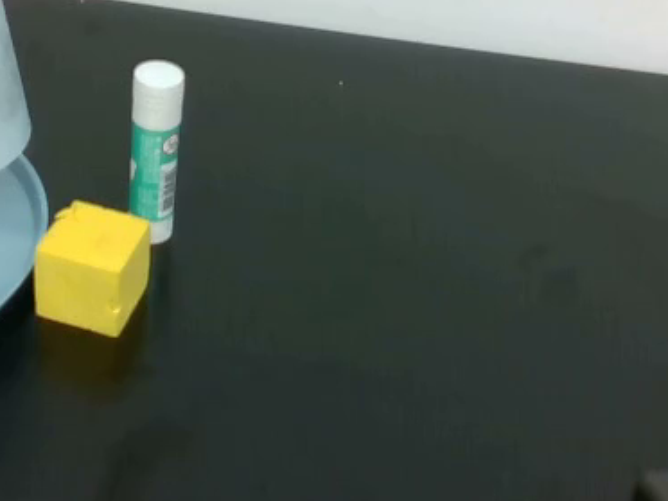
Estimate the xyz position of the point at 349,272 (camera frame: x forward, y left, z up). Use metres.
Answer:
(0.424, -0.006, -0.008)

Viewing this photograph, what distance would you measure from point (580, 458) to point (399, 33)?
27.2 centimetres

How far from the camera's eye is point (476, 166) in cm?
49.1

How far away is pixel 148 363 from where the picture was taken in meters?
0.37

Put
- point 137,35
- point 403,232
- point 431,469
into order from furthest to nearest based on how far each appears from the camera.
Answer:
point 137,35 → point 403,232 → point 431,469

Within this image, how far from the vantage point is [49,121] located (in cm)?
46.4

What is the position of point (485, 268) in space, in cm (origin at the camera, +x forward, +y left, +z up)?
(43.8, -6.0, -0.7)

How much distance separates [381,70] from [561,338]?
0.18 meters

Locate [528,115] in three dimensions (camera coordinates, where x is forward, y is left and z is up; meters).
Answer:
(0.528, -0.093, 0.065)

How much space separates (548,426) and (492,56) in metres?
0.24

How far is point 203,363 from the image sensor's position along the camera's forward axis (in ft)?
1.23

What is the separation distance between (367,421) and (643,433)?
0.10m

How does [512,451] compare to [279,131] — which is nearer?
[512,451]

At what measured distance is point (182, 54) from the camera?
520 mm

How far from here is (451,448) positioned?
0.37m

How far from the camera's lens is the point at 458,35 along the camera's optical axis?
0.57m

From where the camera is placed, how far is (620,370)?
408 millimetres

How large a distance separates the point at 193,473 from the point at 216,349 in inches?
2.12

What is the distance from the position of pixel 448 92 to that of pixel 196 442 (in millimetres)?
250

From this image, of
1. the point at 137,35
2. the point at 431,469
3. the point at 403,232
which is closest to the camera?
the point at 431,469

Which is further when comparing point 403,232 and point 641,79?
point 641,79

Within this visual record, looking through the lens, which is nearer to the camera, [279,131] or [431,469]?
[431,469]

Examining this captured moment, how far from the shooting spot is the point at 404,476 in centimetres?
35.5
